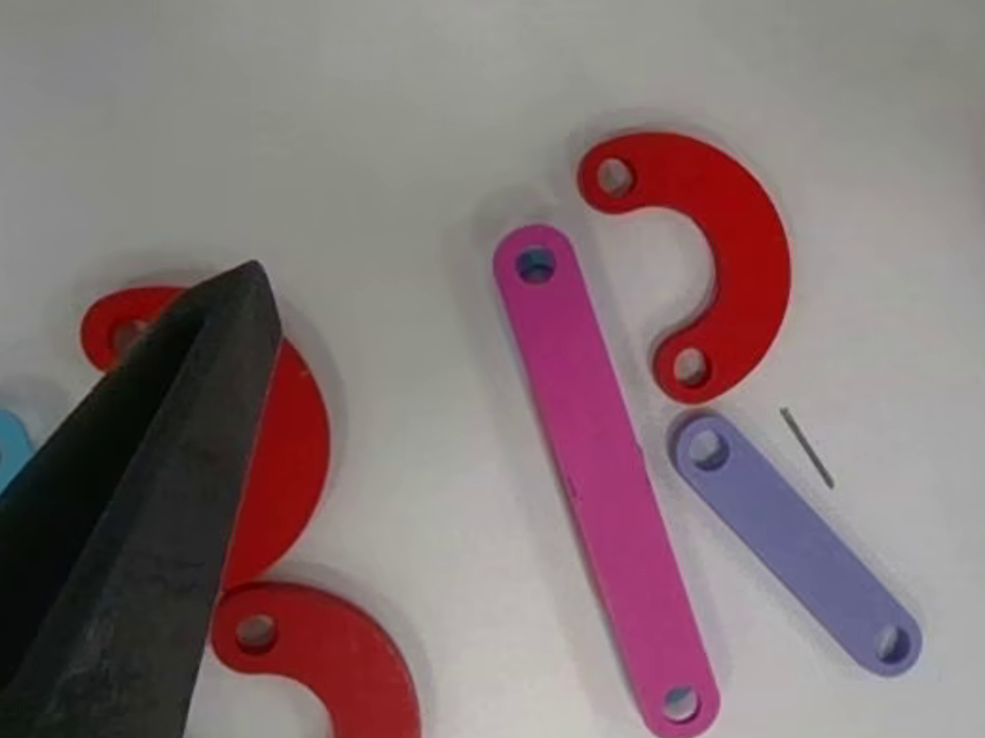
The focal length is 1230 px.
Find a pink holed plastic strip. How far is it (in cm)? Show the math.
Position in the image: (638, 579)
Edges: (522, 228), (689, 736)
Size in pixels = sqrt((689 - 522)**2 + (736 - 228)**2) = 535 px
Actual size ~ 13.1 cm
Distance from the camera = focal length * actual size / size in pixels = 1230 * 13.1 / 535 = 30.1 cm
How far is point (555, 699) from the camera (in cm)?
30.3
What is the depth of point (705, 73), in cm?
31.1
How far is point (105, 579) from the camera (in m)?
0.08
